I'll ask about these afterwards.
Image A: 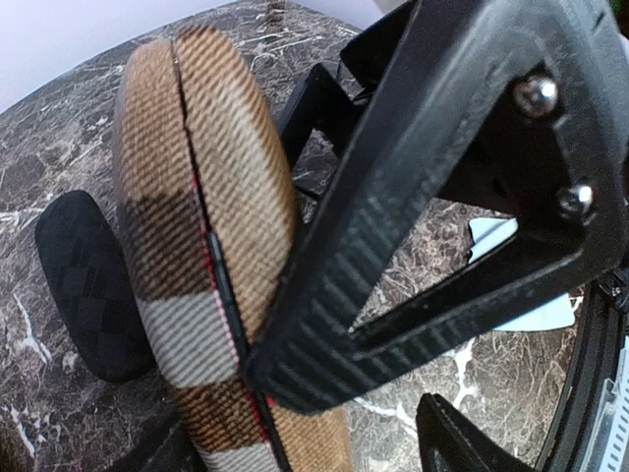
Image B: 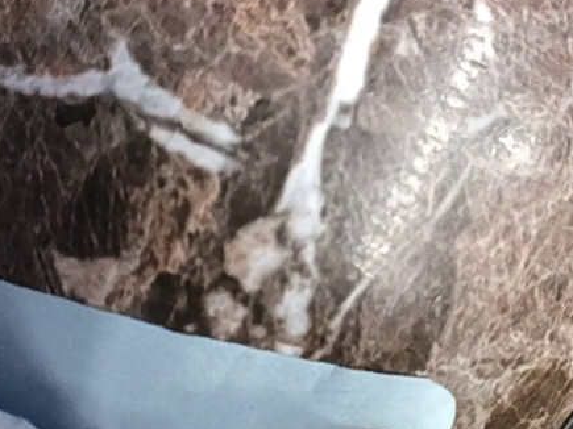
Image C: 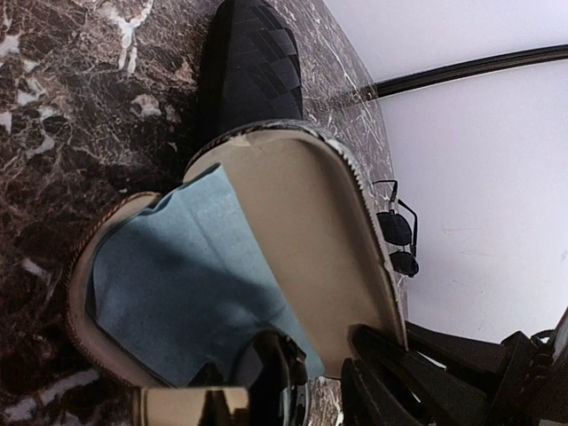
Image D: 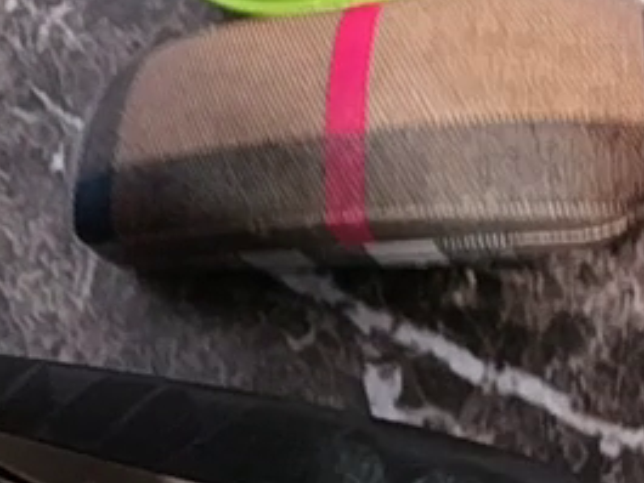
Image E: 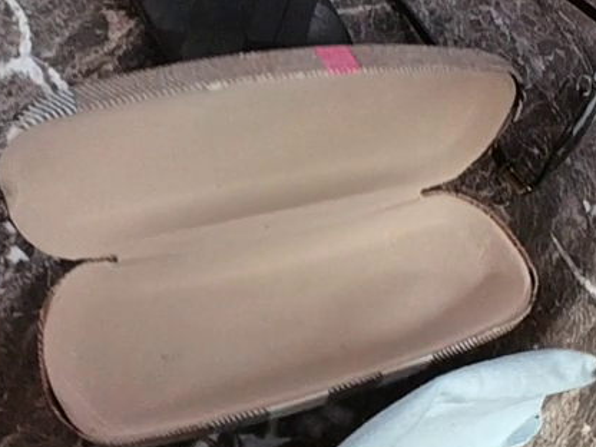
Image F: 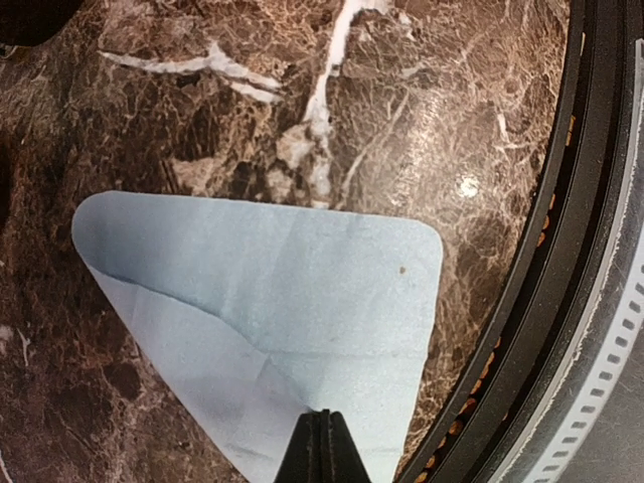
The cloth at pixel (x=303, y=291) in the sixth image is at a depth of 0.117m.
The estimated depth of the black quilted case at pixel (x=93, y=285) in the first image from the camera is 0.184m.
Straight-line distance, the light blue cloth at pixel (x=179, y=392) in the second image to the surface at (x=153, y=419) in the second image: 0.010m.
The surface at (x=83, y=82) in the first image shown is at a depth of 0.351m.
